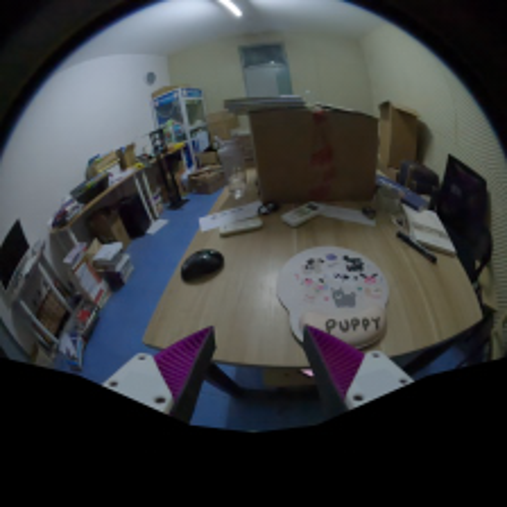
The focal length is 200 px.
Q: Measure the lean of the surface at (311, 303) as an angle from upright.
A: 88°.
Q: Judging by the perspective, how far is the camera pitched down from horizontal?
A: 40°.
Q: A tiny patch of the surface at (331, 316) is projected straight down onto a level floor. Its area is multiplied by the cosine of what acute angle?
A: 28°.
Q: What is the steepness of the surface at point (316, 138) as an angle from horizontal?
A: 89°.
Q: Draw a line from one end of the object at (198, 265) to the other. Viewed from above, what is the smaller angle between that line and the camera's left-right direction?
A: 25°.
